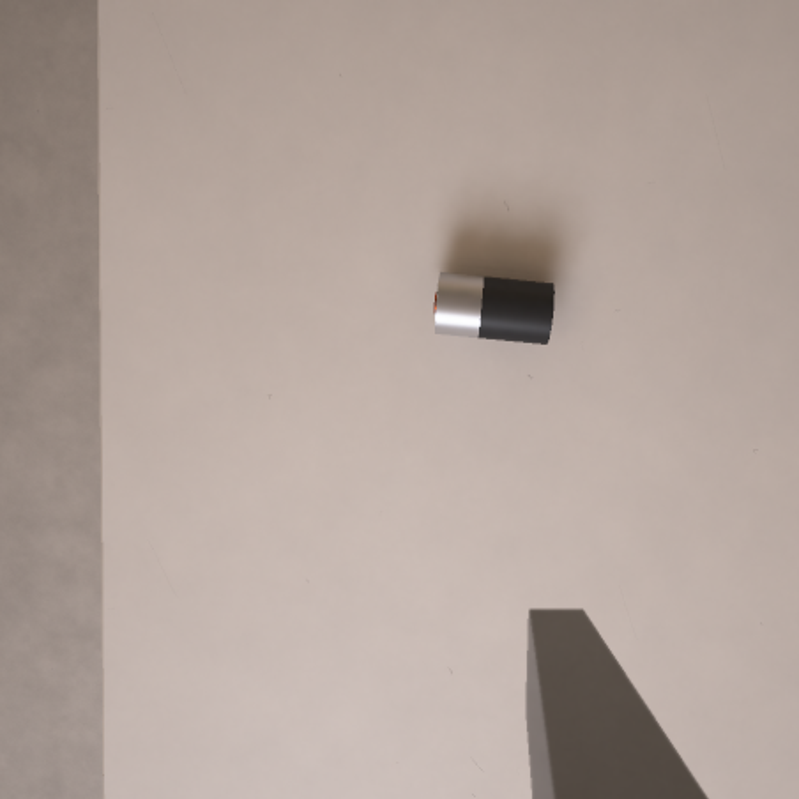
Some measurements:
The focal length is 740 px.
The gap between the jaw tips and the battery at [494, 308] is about 30.2 cm.
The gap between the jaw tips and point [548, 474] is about 35.0 cm.
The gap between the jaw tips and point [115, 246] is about 37.3 cm.
